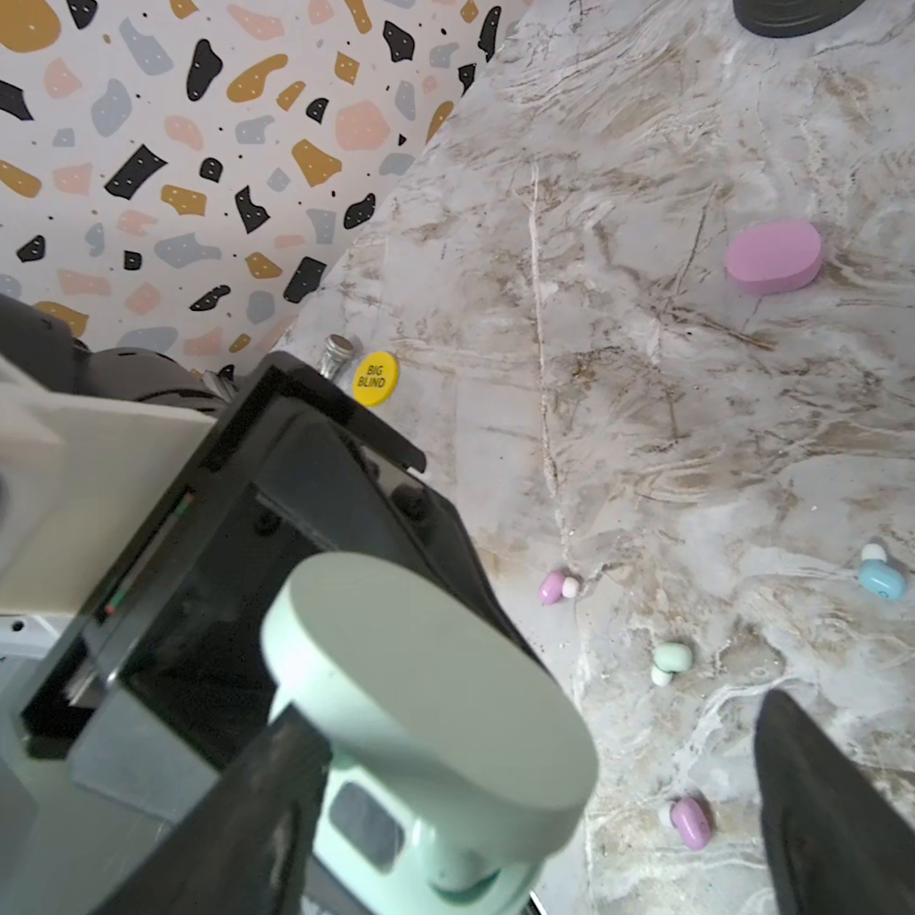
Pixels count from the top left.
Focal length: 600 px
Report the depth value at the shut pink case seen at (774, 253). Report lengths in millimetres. 390 mm, roughly.
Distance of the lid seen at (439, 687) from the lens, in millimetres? Looks like 90 mm.
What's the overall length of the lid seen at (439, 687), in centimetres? I'd put the lid seen at (439, 687) at 5.4 cm.
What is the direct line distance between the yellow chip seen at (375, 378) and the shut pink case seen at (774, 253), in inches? Around 13.9 in.
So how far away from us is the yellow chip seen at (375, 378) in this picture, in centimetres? Depth: 55.1 cm.
